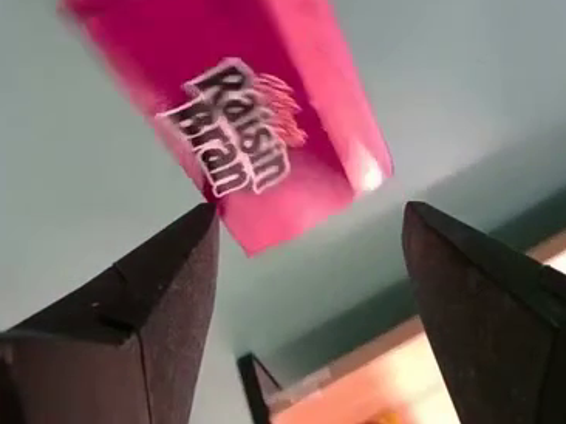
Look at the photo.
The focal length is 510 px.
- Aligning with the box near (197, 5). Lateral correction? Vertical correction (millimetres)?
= left by 24, up by 48
